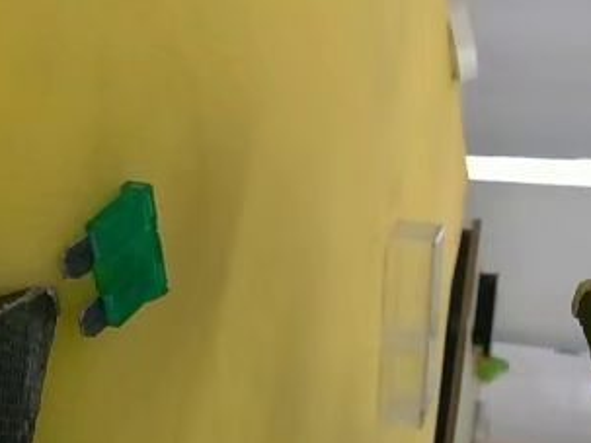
Say how far the tiny green plastic fuse at (127,254) is from the point at (252,256). Measure in millimetres. No need to be exact. Answer in a sentence.
=> It comes to 65 millimeters.
Say how far the point at (96,408) is from the point at (297,338). Measure in millimetres. No need to be exact. Answer in a sentence.
=> It comes to 111 millimeters.
Say how far the point at (207,69) is from the point at (285,420). Measure in millimetres. No need to be exact. Answer in a sentence.
=> It comes to 108 millimeters.
Say how far the point at (260,71) is from the point at (32,108). Measure in millimetres. No need to be exact. Answer in a sentence.
=> It comes to 84 millimeters.
The tiny green plastic fuse at (127,254) is how far from the camera, in millimetres? No need to be exact. Tell me briefly.
=> About 112 millimeters.
which of the point at (297,338) and the point at (252,256) does the camera see from farther away
Answer in a sentence.
=> It would be the point at (297,338).
Could you check which is nearer to the camera, the point at (96,408) or the point at (260,71)? Answer in a sentence.
=> I'd say the point at (96,408).
From where the camera sits, does the point at (207,69) lie nearer than the point at (32,108)? Yes or no?
=> No.
